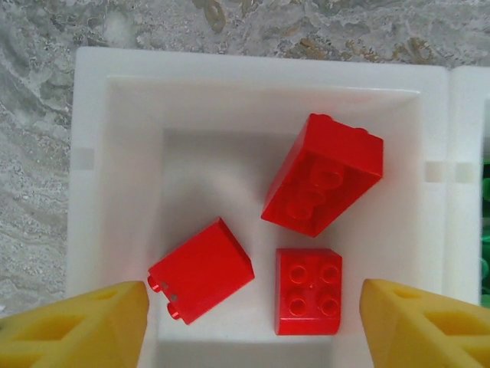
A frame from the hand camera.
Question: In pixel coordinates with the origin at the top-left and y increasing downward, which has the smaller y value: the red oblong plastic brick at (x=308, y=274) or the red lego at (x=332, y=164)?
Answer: the red lego

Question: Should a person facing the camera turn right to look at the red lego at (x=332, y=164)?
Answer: no

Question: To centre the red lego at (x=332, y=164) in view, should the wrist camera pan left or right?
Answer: right

